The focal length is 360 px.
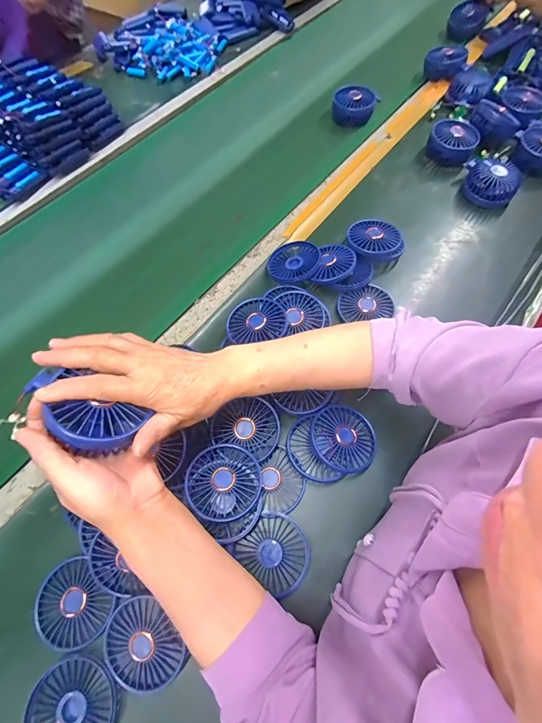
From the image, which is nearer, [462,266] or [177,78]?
[462,266]

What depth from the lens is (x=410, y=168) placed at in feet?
2.24

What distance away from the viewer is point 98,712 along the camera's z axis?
1.185 feet

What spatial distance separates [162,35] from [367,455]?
3.294ft

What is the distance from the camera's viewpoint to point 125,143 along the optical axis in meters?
0.74

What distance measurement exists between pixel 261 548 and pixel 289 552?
0.03m

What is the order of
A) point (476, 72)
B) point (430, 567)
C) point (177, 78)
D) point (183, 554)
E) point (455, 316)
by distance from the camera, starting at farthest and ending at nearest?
point (177, 78)
point (476, 72)
point (455, 316)
point (183, 554)
point (430, 567)

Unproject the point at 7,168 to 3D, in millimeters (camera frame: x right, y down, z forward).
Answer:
(-513, -376, 697)

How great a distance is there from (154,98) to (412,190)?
616 mm

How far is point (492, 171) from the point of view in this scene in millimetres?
611

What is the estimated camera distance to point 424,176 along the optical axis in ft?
2.24

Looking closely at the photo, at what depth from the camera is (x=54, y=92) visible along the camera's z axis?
0.68 meters

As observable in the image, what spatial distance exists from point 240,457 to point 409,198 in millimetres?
563

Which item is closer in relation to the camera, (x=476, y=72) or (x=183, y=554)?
(x=183, y=554)

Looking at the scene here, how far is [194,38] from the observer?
2.701 feet

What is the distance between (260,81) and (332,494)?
909 mm

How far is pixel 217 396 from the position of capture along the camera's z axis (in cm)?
34.6

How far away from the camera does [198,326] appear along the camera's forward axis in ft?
1.78

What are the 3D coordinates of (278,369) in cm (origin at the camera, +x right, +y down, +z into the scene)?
(0.7, 0.8, 36.7)

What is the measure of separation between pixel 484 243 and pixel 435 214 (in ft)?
0.34

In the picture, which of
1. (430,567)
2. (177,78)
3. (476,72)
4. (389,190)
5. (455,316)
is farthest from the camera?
(177,78)

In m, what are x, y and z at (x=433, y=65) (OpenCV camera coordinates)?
(0.347, -0.632, 0.765)
